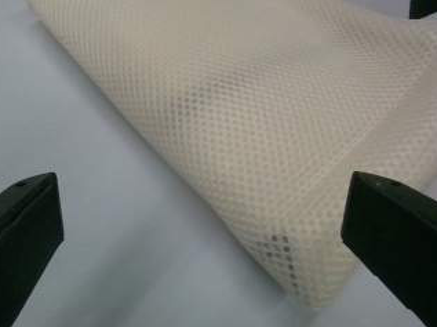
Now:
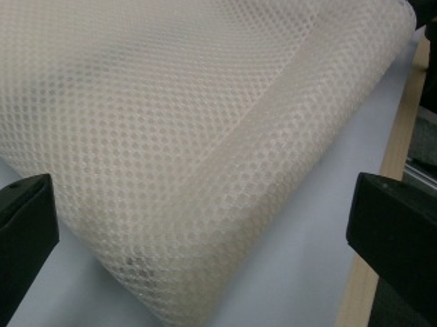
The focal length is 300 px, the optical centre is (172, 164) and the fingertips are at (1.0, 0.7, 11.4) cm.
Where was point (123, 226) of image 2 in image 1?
[270, 209]
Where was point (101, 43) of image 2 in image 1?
[237, 59]
